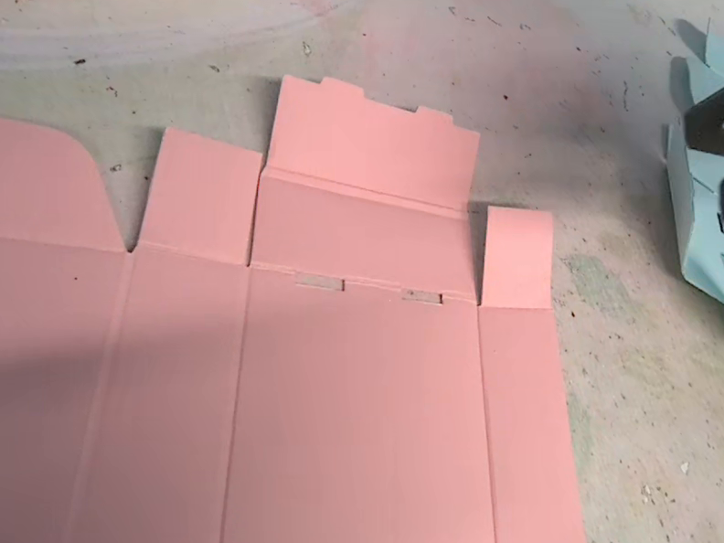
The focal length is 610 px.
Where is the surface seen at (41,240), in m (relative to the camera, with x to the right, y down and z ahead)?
(-0.103, -0.011, 0.245)

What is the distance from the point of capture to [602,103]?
1.277 ft

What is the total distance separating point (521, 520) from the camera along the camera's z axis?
0.829ft

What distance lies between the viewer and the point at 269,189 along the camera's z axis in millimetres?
280

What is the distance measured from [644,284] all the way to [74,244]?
273 mm

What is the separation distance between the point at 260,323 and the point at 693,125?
185 mm

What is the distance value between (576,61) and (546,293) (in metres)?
0.184

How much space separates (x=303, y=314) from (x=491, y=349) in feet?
0.279

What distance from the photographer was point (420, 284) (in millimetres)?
284

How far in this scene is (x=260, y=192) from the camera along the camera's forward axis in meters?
0.278

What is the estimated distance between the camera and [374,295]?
27.4 centimetres

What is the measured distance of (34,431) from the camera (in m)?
0.221

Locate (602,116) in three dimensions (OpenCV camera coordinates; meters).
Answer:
(0.162, -0.096, 0.384)

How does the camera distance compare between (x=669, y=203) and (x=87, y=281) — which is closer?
(x=87, y=281)

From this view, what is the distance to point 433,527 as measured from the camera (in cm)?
24.2

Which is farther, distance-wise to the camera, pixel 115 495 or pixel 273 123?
pixel 273 123

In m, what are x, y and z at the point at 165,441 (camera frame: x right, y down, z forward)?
(-0.059, 0.051, 0.229)

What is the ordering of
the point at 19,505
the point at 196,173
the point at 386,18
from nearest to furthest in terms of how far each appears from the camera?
the point at 19,505 → the point at 196,173 → the point at 386,18

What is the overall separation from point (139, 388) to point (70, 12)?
15.3cm

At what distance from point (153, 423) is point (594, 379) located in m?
0.191

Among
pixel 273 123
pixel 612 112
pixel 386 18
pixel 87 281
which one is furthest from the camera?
pixel 612 112

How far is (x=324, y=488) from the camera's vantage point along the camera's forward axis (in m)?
0.237

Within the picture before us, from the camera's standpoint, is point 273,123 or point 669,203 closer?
point 273,123
